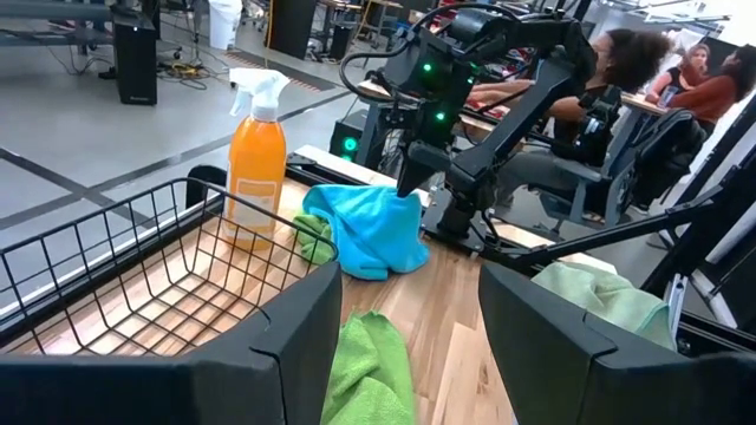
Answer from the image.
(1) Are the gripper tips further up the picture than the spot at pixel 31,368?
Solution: yes
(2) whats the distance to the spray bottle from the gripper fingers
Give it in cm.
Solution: 43.7
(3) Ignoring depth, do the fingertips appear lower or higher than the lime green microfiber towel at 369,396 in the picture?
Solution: higher
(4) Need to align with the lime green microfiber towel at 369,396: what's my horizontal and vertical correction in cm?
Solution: 2.2 left, then 23.9 down
